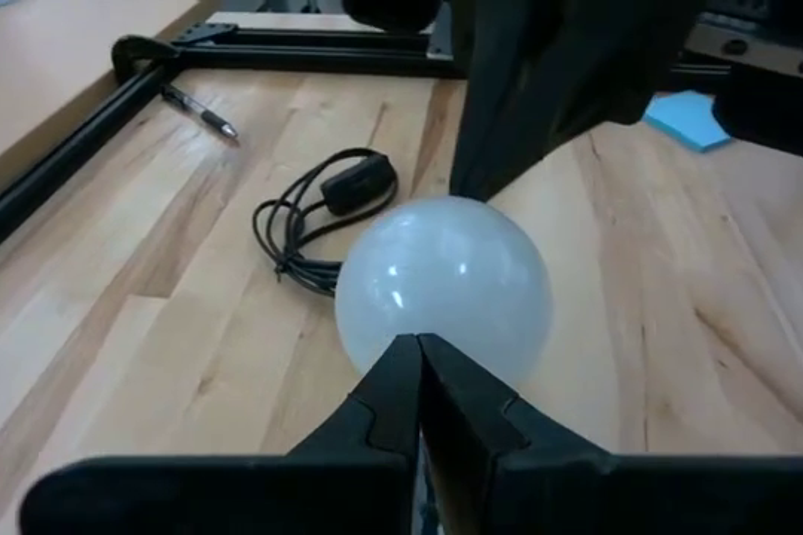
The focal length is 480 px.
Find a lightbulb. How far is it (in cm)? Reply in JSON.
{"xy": [442, 275], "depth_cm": 11.7}
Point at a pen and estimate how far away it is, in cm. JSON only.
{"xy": [171, 94], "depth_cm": 49.2}
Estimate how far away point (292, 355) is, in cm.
27.3
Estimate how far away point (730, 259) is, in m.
0.32
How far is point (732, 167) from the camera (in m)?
0.39
